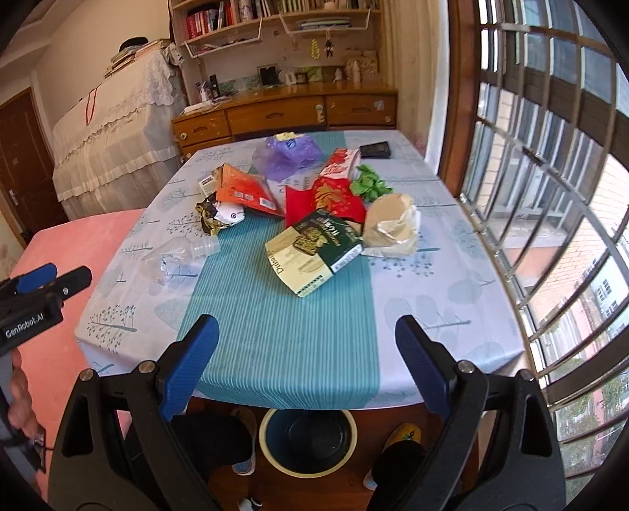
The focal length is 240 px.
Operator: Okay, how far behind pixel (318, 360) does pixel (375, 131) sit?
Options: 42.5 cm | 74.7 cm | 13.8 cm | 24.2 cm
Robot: 42.5 cm
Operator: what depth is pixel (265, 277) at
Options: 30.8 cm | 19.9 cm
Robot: 30.8 cm
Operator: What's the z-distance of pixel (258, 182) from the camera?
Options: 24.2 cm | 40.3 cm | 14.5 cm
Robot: 40.3 cm
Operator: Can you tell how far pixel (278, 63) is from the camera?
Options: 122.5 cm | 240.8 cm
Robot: 122.5 cm
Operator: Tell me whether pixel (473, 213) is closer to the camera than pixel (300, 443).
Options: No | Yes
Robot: No
